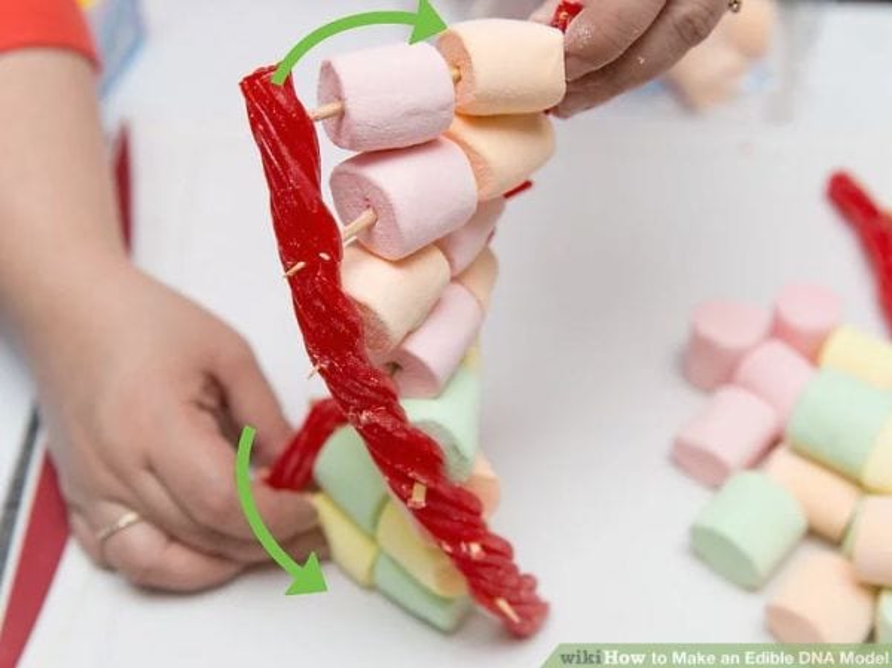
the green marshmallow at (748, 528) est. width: 0.025 meters
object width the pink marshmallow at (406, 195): 0.023 meters
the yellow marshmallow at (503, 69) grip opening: 0.021 meters
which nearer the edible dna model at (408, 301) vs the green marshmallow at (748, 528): the edible dna model
